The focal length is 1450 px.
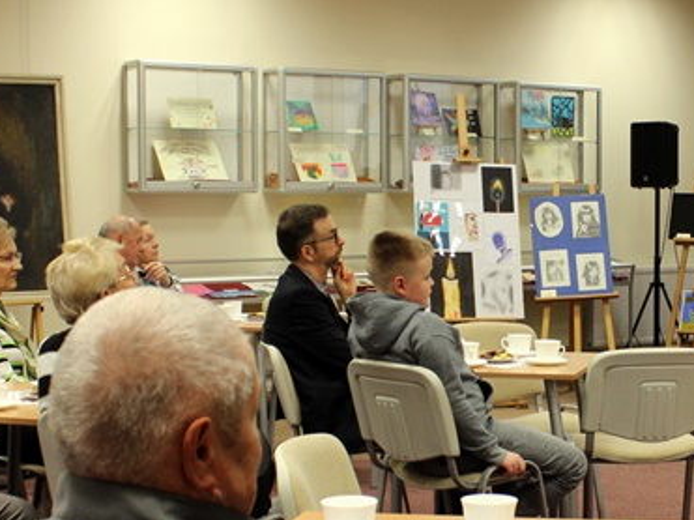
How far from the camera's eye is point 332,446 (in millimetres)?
3253

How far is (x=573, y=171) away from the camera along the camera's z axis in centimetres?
1064

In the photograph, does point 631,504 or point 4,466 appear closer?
point 4,466

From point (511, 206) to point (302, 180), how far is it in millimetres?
1384

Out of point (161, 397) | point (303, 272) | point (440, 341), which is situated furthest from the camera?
point (303, 272)

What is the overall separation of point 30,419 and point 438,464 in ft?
4.18

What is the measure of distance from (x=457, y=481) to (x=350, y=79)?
543 cm

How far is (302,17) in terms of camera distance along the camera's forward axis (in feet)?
31.6

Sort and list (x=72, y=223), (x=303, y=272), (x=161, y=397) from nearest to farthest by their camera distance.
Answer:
(x=161, y=397), (x=303, y=272), (x=72, y=223)

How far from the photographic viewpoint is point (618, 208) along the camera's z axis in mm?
11157

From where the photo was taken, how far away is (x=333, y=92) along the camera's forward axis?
9659 mm

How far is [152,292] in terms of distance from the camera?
5.36 ft

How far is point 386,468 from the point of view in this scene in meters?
4.93

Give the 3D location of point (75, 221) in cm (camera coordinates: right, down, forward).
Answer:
(-158, -22, 891)

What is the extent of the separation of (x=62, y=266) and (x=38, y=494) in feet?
3.74

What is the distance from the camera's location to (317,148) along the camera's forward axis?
957cm

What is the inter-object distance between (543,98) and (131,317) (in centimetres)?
912

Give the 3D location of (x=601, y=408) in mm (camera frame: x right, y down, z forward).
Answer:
(864, 504, 4868)

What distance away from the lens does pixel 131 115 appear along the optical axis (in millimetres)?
9036

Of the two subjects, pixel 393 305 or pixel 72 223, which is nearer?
pixel 393 305

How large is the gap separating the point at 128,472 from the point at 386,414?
3.25 metres

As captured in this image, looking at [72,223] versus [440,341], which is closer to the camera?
[440,341]

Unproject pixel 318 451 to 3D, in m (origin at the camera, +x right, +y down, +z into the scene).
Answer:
(-0.06, 0.42, 3.21)
